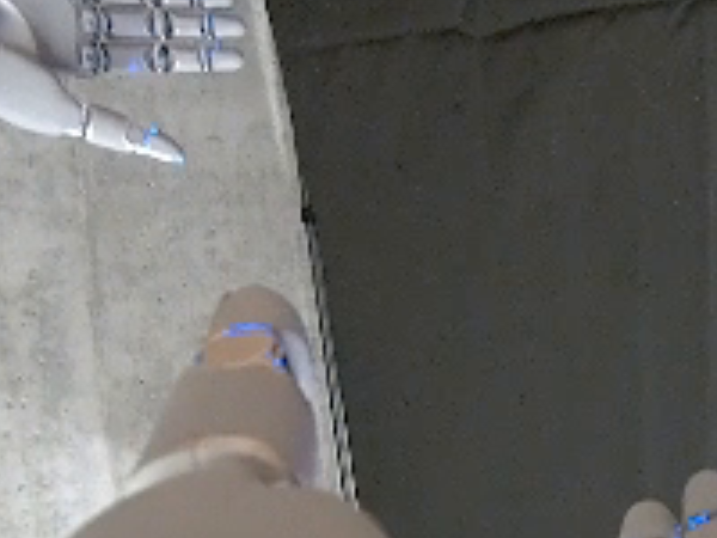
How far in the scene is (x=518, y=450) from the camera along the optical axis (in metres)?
1.041

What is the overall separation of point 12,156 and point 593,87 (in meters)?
0.632

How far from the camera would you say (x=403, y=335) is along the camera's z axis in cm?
116.8

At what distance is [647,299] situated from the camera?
85.7 centimetres

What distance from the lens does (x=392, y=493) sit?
4.130ft

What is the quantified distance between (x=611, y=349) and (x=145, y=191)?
1.991 ft

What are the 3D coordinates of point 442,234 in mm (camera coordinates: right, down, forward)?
(117, -38, 1074)

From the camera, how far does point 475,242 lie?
103.1 centimetres

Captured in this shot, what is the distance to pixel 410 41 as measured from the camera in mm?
1043

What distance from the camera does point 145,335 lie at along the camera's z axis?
1099mm

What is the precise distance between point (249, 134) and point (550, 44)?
466 mm

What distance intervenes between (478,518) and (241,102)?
24.65 inches

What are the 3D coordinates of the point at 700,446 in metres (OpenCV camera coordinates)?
(0.387, 0.181, 0.833)

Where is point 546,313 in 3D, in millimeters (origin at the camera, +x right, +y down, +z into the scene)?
(235, 51, 966)

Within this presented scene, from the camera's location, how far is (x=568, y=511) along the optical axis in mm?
990

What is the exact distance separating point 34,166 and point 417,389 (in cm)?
53.7

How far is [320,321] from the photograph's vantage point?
129.2 cm

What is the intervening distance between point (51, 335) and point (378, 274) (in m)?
0.426
